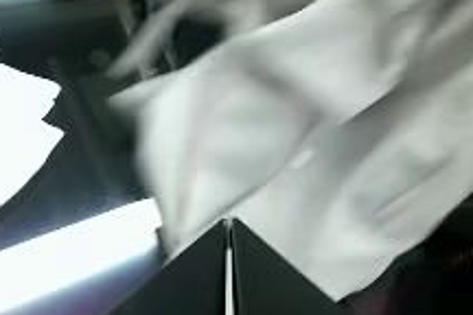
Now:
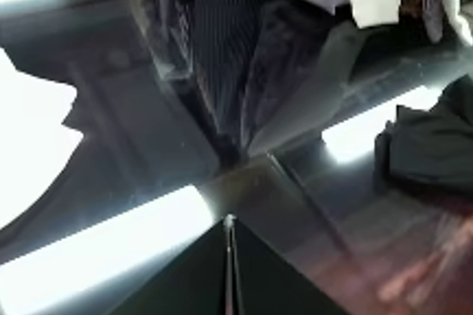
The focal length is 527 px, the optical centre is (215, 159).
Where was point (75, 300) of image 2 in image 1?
[47, 300]
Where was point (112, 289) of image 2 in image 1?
[85, 291]
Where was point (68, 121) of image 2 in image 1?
[49, 118]
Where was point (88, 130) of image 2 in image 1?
[68, 128]
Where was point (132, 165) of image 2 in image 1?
[111, 165]
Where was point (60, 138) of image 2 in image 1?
[38, 135]
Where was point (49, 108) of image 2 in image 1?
[28, 103]
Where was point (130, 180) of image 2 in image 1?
[108, 180]
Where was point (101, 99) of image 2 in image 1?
[82, 97]
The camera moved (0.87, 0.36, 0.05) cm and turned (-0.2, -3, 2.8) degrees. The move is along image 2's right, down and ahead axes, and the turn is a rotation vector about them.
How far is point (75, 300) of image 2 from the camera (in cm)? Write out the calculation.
In image 1: (47, 300)
Lens distortion: small
Corrected for the turn = (47, 300) rotated by (0.2, 3, -2.8) degrees = (84, 303)
Parallax in x = 84 - 75 = 9 px, too small to triangulate
Depth by eye ~ 52.9 cm
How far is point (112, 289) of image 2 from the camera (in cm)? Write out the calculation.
In image 1: (85, 291)
Lens distortion: small
Corrected for the turn = (85, 291) rotated by (0.2, 3, -2.8) degrees = (120, 293)
Parallax in x = 120 - 112 = 8 px, too small to triangulate
Depth by eye ~ 54.5 cm
